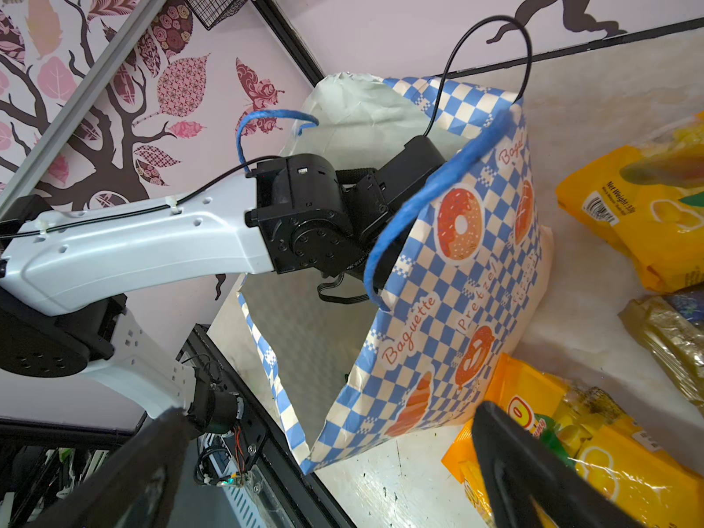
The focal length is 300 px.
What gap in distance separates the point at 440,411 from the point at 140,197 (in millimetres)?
704

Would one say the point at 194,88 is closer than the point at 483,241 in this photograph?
No

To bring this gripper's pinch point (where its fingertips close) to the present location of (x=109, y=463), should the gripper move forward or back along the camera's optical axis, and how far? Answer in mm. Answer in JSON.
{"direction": "back", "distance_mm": 28}

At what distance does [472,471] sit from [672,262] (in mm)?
231

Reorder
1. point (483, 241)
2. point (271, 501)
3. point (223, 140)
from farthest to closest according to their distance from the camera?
point (223, 140)
point (271, 501)
point (483, 241)

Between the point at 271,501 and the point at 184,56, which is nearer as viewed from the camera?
the point at 271,501

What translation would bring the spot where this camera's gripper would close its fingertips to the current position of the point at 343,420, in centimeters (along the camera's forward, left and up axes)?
(7.7, -0.3, -3.7)

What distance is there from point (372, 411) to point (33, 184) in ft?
2.250

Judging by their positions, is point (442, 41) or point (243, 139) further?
point (243, 139)

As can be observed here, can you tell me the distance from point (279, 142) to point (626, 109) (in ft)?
2.334

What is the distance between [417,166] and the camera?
0.221m

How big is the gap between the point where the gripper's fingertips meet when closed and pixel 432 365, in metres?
0.125

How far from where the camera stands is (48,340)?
0.715ft

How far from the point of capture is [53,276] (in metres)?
0.192

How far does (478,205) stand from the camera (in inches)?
7.17

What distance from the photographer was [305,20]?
71.0 centimetres

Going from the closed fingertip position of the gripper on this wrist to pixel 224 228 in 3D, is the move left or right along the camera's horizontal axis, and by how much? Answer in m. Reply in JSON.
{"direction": "left", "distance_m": 0.080}

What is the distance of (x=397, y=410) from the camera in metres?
0.197

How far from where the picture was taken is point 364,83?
0.881 feet

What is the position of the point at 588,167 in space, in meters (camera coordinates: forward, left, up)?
(0.331, -0.249, 0.097)

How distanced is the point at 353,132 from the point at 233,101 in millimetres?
544

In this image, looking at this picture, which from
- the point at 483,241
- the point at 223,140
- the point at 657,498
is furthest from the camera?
the point at 223,140

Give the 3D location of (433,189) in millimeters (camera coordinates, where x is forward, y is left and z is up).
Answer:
(157, -42, 37)

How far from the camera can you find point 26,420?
56.9cm

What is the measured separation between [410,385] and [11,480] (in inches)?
60.19

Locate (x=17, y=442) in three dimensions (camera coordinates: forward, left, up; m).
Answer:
(0.551, 0.665, -0.334)

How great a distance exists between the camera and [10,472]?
95.1 centimetres
